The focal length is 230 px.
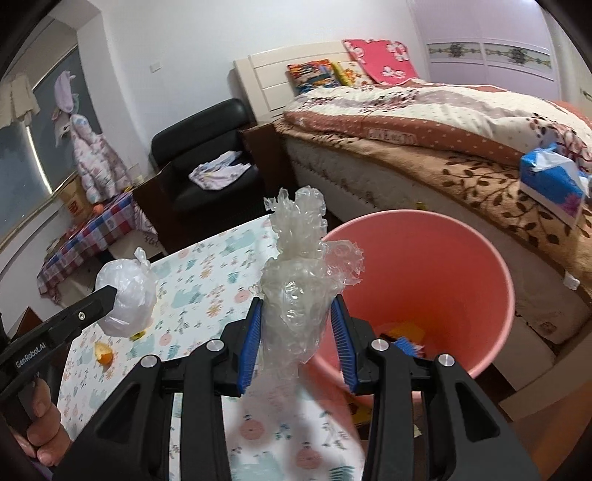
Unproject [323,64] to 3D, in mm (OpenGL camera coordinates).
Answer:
(222, 1489, -1446)

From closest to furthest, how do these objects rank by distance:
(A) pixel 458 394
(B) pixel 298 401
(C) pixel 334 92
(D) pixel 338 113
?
(A) pixel 458 394 < (B) pixel 298 401 < (D) pixel 338 113 < (C) pixel 334 92

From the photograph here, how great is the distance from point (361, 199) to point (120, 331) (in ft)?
2.470

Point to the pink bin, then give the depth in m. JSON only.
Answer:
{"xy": [444, 266], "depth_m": 0.252}

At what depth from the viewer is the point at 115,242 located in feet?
3.781

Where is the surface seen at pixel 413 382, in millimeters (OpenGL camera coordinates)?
(40, -48, -61)

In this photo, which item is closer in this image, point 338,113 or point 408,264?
point 408,264

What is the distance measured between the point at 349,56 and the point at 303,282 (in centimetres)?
226.8

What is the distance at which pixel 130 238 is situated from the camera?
3.906 ft

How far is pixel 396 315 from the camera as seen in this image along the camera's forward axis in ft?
1.155

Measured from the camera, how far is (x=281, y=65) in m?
1.417

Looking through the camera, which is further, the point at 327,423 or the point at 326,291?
the point at 327,423

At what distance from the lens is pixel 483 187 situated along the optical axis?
298 mm

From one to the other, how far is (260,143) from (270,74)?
0.832m

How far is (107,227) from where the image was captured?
1062 millimetres

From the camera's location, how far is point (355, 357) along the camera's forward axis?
72mm

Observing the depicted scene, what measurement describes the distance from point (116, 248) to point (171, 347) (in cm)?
140.7

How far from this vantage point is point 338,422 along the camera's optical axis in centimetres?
14.2
